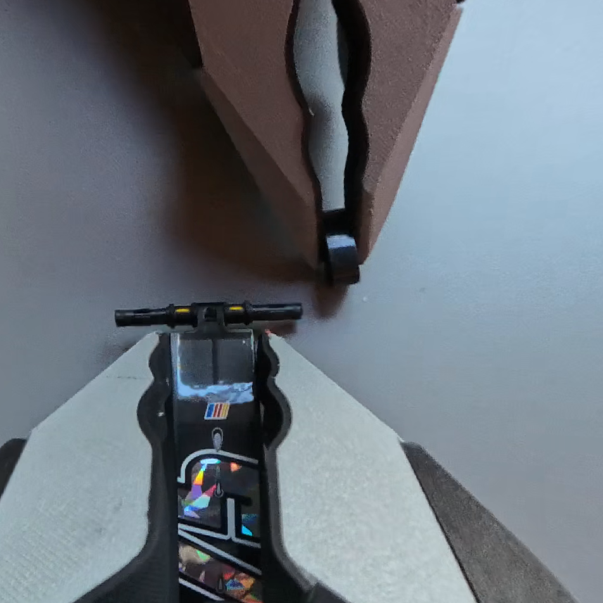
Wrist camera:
Q1. Could you figure out which of the surface at (x=230, y=493) and the surface at (x=85, y=94) is farther away?
A1. The surface at (x=85, y=94).

Q2. what depth is the surface at (x=315, y=558) at
A rough figure will do.
A2. Approx. 7 cm.

Q3. I need to know if the surface at (x=154, y=171) is closer than 40 cm to the camera. (Y/N)
A3. Y.

Q4. Is it more than 9 cm from the camera to the surface at (x=465, y=191)? (Y/N)
A4. Y.

Q5. Could you check which is nearer to the camera, the surface at (x=230, y=525) or the surface at (x=548, y=26)?
A5. The surface at (x=230, y=525).

Q6. I need the actual distance from the surface at (x=85, y=94) to the surface at (x=315, y=558), not the on-screen one. A rough figure will do.
A6. Approx. 18 cm.

Q7. Please determine how far apart the surface at (x=548, y=26) and the surface at (x=154, y=171) are. A rough figure will do.
A7. Approx. 15 cm.

